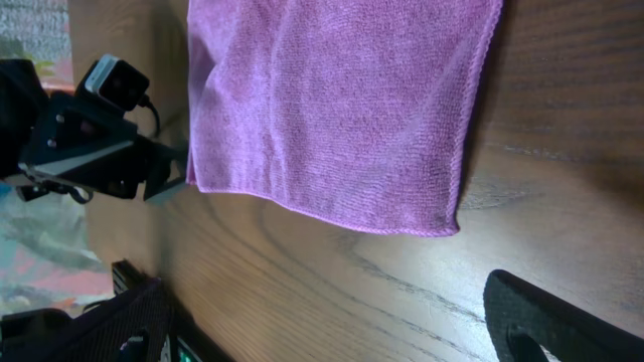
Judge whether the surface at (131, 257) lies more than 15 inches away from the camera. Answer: yep
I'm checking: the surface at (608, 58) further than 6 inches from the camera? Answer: nope
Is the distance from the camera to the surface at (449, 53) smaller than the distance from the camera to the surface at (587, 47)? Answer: nope
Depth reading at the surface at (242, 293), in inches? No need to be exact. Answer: roughly 12 inches
